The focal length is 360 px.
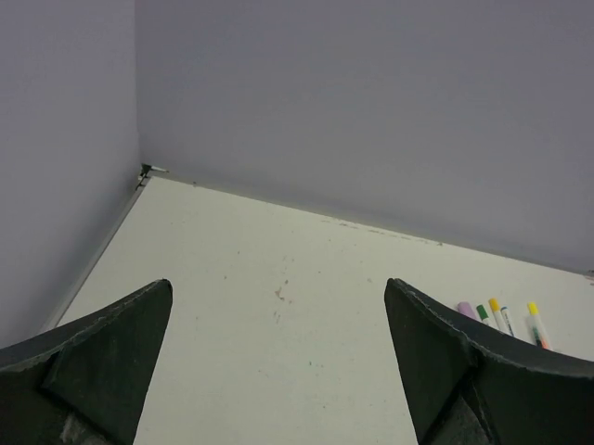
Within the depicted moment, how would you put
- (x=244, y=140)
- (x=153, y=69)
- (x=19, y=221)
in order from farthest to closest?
(x=244, y=140)
(x=153, y=69)
(x=19, y=221)

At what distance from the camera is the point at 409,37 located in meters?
0.58

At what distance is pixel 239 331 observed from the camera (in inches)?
21.51

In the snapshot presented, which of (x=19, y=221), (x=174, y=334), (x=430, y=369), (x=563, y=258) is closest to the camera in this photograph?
(x=430, y=369)

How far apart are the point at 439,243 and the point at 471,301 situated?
159 millimetres

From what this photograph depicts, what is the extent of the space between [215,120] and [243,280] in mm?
318

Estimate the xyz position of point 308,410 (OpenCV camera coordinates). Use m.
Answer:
(0.008, 0.250, 0.486)

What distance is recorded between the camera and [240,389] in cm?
48.5

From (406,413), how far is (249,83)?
59.6 centimetres

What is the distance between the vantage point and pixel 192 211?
707 mm

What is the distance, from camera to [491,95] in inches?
25.08

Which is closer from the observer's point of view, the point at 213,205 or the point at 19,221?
the point at 19,221

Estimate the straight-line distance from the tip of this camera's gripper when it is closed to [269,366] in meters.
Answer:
0.41

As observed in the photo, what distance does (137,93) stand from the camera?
0.68m

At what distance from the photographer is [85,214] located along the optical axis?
0.59m

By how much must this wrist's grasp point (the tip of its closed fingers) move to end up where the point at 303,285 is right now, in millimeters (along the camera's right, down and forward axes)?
(10, 81, 494)

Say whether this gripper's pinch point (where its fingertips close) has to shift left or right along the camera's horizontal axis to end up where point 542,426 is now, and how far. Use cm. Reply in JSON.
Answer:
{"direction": "right", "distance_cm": 4.8}

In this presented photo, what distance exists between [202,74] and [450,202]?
0.57 metres

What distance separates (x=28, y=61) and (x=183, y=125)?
33.7cm

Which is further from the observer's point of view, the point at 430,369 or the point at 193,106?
the point at 193,106

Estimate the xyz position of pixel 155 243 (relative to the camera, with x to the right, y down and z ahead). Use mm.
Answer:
(-257, 32, 629)

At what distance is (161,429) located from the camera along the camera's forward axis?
42.8 centimetres

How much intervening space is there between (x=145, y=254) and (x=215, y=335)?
0.19 metres

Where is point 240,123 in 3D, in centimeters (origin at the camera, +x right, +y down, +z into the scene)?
(-12.1, -19.8, 70.5)

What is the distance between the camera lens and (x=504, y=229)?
2.750 feet

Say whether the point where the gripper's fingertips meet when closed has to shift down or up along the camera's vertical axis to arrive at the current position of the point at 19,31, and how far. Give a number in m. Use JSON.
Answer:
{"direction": "up", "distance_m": 0.221}
